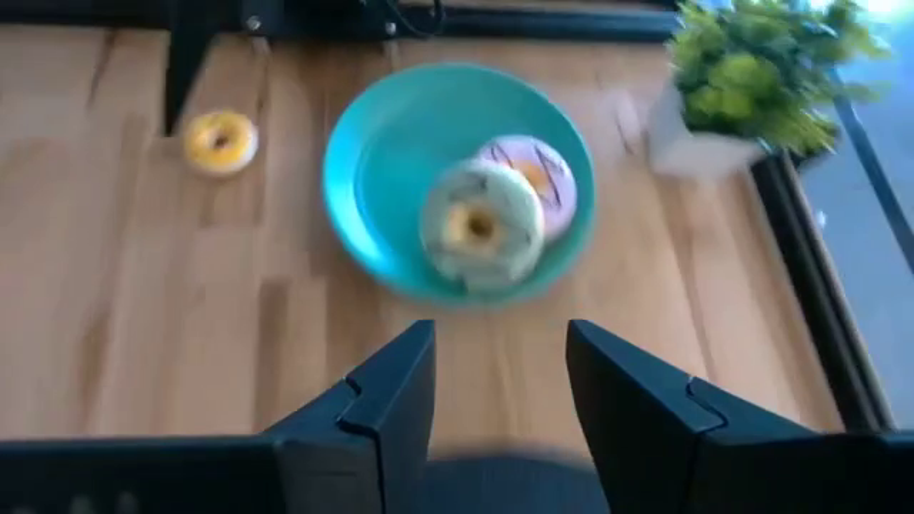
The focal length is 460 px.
Operator: How far left/right must the TCP travel to sit in line with the pink donut @ (521, 152), in cm? Format: JSON Positive means right.
Robot: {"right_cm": 3.1}
Operator: What's the distance from my viewpoint to the pink donut @ (521, 152), in cm? Format: JSON
Robot: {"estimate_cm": 33.7}
Operator: Which do the jaws come closer to, the teal plate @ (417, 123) or the pale turquoise-iced donut @ (483, 229)? Format: JSON
Robot: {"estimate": "pale turquoise-iced donut"}
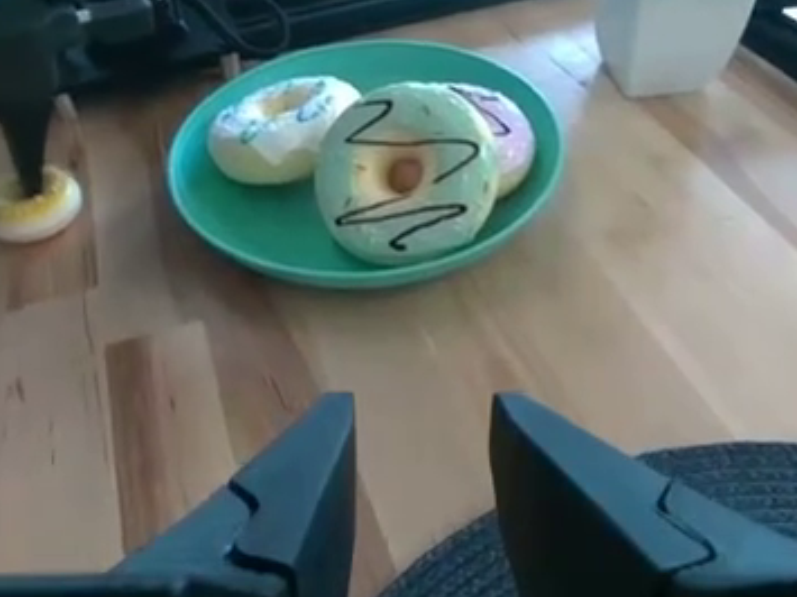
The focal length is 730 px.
Operator: How far left/right must the TCP travel to sit in line with the pink sprinkled donut @ (515, 167), in cm? Format: JSON Positive means right.
Robot: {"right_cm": 6.0}
Operator: What's the distance from my viewpoint to the pink sprinkled donut @ (515, 167), in cm? Format: JSON
Robot: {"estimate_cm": 34.5}
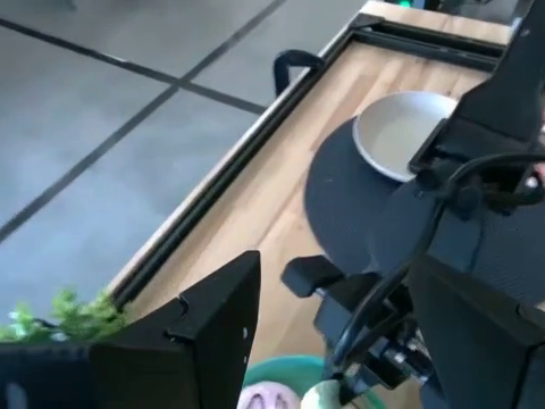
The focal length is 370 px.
Operator: How far left/right must the TCP travel to sit in line with the pink donut @ (269, 393), in cm? Format: JSON Count right as positive.
Robot: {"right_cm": -4.8}
Operator: What's the distance from my viewpoint to the pink donut @ (269, 393), in cm? Format: JSON
Robot: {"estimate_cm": 34.7}
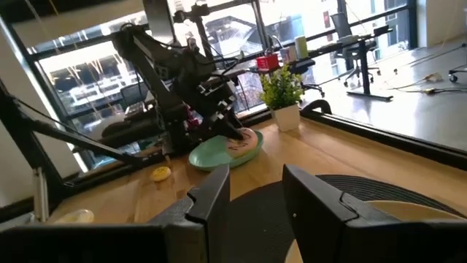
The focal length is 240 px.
Operator: How far left/right must the TCP travel to sit in line with the pink donut, in cm? Format: JSON Count right as positive.
Robot: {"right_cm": -0.8}
Operator: What's the distance from my viewpoint to the pink donut, in cm? Format: JSON
Robot: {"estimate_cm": 53.3}
